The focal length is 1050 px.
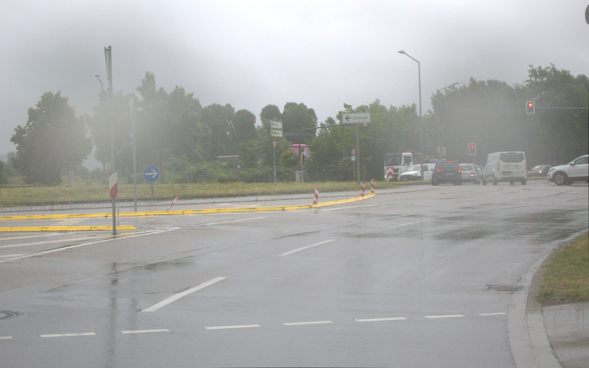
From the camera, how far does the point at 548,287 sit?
11689 mm

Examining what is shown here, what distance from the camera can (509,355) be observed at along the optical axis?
27.2 feet

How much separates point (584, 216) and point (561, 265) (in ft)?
17.4

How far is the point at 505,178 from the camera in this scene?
62.9 m

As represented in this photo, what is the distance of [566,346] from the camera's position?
875 cm

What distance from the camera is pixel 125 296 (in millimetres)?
20948

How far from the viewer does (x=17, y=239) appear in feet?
64.6

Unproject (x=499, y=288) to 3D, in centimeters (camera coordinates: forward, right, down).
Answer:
(1258, 248, 128)

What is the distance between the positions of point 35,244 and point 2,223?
243 inches

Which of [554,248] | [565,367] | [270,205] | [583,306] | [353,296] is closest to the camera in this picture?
[565,367]

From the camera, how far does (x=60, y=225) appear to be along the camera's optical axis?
71.0 feet

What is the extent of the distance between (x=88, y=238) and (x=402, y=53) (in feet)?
88.9

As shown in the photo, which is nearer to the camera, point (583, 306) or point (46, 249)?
point (583, 306)

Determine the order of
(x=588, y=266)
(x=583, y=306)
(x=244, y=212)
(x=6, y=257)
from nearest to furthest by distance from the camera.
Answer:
(x=583, y=306) < (x=588, y=266) < (x=6, y=257) < (x=244, y=212)

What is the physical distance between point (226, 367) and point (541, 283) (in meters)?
5.53

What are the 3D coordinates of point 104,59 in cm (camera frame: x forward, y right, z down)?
(2059, -368, -234)

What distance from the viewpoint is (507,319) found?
10241 mm

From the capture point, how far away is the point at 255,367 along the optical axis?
303 inches

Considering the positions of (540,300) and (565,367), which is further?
(540,300)

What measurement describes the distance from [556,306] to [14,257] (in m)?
8.79

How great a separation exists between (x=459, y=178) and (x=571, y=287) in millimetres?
58087

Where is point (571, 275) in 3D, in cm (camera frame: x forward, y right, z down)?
(1252, 333, 113)
